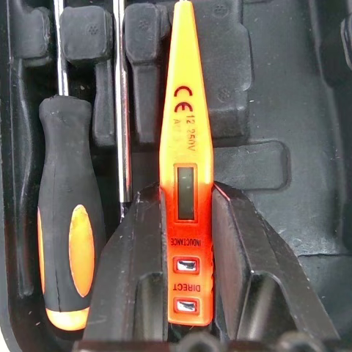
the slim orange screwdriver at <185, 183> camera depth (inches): 3.6
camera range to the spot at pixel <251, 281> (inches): 2.4
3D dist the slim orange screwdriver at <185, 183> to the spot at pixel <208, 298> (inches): 1.5
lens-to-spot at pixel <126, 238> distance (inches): 2.7
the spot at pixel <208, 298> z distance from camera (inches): 3.7
